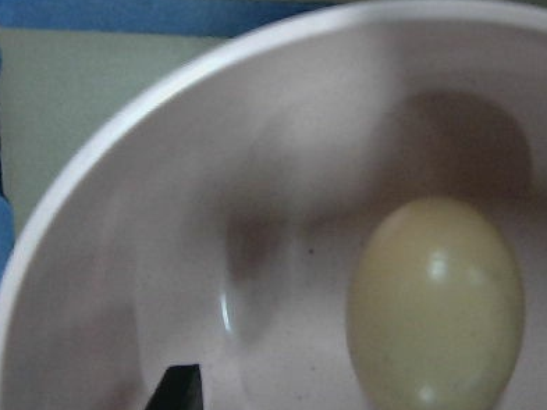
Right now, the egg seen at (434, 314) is 2.7 cm from the gripper tips.
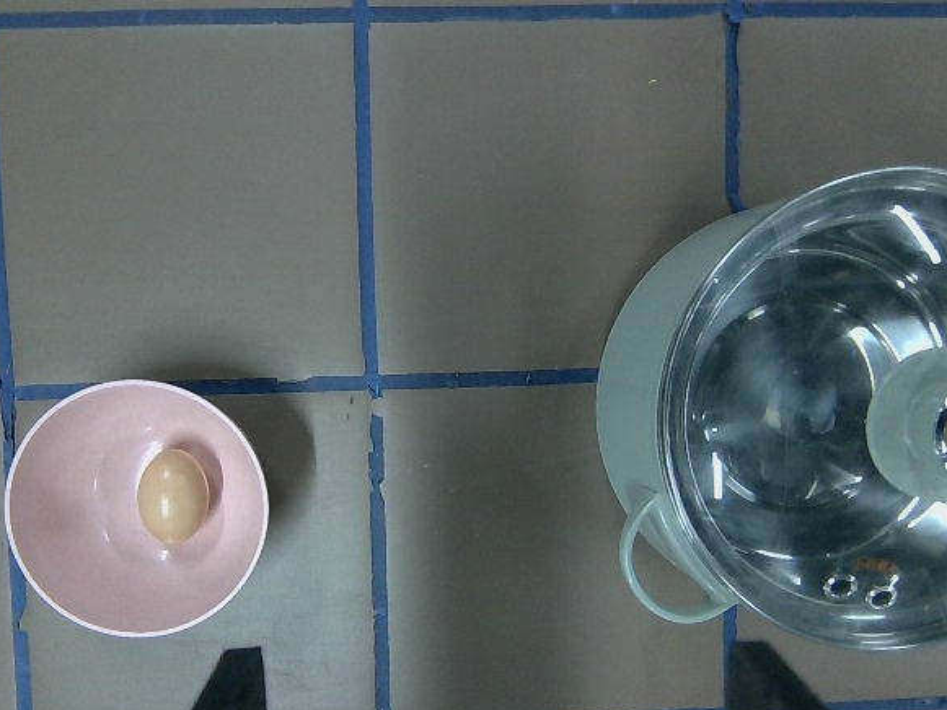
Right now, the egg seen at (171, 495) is 34.8 cm from the gripper tips.
